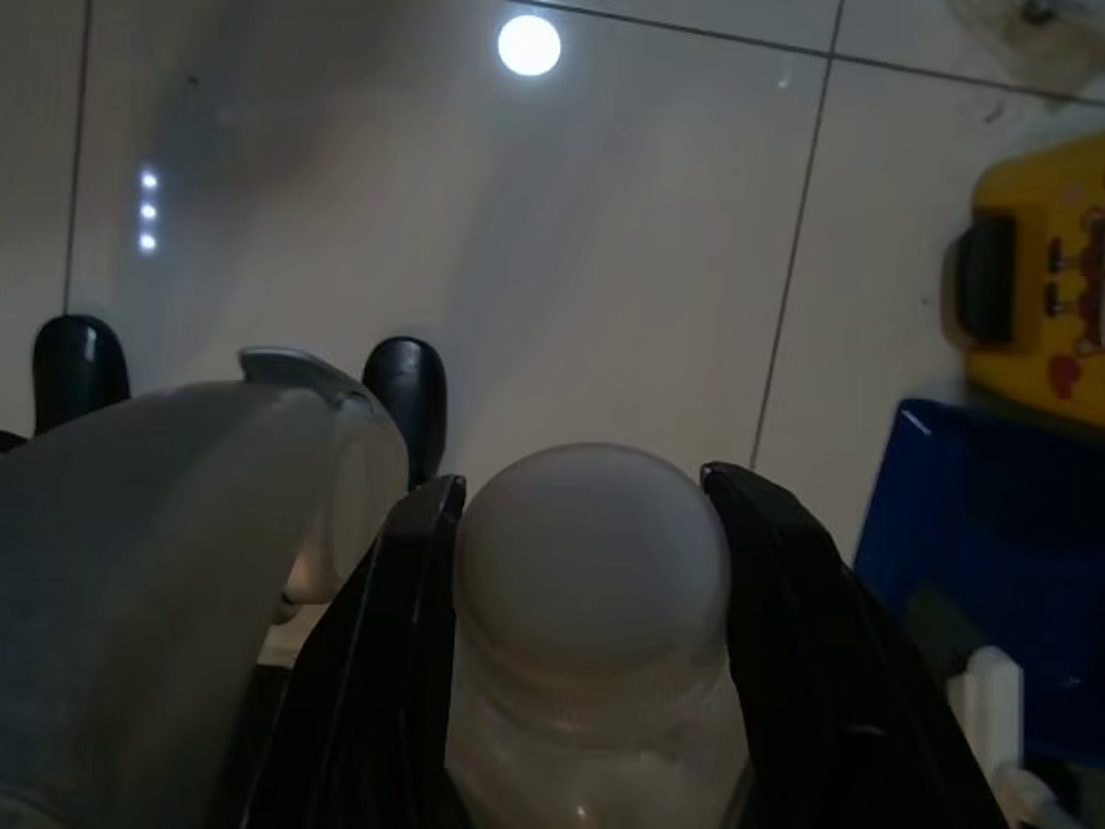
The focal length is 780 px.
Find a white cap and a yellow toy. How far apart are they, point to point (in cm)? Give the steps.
White cap: pixel (589, 563), depth ≈ 8.9 cm
Yellow toy: pixel (1057, 273), depth ≈ 51.9 cm
Gap across the image ≈ 35.8 cm
Depth gap = 51.9 - 8.9 = 43.0 cm
Straight-line distance = sqrt(gap across the image^2 + depth gap^2) = sqrt(35.8^2 + 43.0^2) = 56.0 cm
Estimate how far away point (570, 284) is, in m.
0.601
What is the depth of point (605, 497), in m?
0.094
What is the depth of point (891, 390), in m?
0.623
